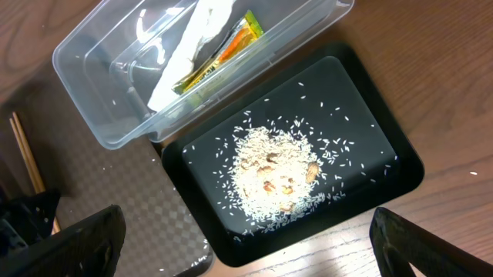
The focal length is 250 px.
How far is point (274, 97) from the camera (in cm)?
32.4
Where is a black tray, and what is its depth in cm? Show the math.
Pixel: (327, 78)
Edges: (197, 221), (386, 106)
Apparent size = sqrt((386 - 197)**2 + (221 - 106)**2) = 221 px
Actual size ~ 28.3 cm
Distance from the camera = focal length * actual size / apparent size = 250 * 28.3 / 221 = 32.0 cm
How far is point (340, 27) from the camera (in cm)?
29.4
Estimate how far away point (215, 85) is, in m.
0.303
